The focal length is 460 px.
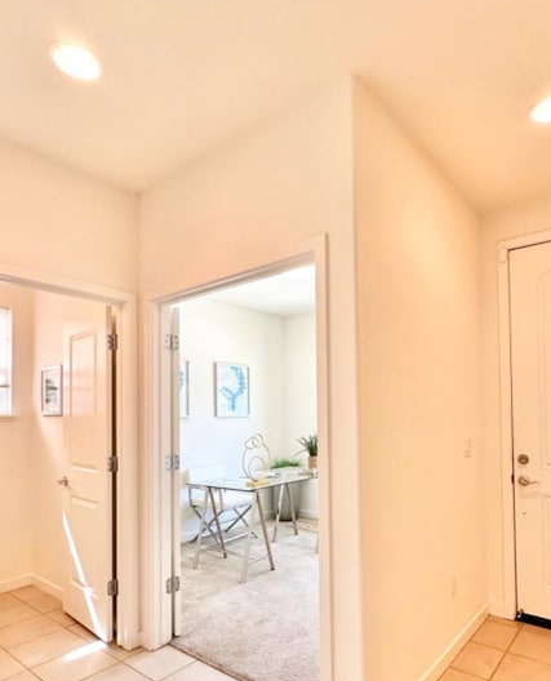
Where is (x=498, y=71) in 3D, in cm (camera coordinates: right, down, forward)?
(92, -109, 184)

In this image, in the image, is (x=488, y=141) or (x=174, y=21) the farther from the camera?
(x=488, y=141)

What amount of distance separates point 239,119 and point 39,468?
3.01 metres

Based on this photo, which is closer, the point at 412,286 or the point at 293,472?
the point at 412,286

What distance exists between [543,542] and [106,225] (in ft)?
10.8

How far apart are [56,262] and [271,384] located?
3.84 m

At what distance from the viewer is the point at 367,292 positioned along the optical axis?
6.11 feet

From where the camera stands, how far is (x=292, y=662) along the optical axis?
2.39m

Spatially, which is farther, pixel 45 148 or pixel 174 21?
pixel 45 148

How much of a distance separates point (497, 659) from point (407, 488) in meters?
1.24

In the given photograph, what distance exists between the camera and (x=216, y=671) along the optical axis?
2351 millimetres

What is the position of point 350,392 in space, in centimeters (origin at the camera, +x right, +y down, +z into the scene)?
(30, 21, 177)

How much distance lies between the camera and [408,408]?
210 cm

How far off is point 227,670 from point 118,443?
138cm

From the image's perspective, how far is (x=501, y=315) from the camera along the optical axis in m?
2.96

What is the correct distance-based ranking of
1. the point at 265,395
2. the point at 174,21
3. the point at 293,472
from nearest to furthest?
1. the point at 174,21
2. the point at 293,472
3. the point at 265,395

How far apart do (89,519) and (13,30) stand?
2520 mm

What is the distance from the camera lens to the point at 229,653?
2.50 meters

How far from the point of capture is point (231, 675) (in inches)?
90.6

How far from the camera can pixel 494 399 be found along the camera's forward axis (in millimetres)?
2962

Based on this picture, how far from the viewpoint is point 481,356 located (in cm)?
303

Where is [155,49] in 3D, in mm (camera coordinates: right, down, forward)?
(-451, -1110, 1840)

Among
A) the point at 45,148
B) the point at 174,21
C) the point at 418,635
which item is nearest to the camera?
the point at 174,21
